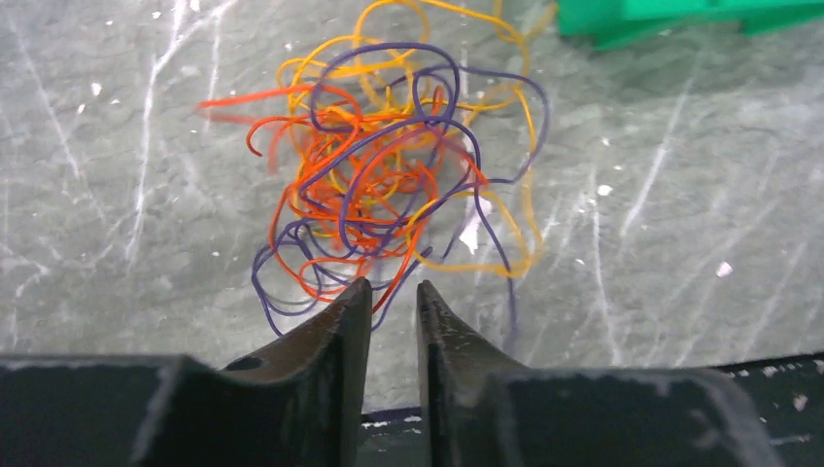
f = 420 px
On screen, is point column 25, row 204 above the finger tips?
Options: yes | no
yes
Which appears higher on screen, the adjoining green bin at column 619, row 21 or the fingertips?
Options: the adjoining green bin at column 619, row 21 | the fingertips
the adjoining green bin at column 619, row 21
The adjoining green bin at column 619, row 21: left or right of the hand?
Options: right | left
right
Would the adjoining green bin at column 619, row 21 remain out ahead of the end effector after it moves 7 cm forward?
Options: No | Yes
Yes
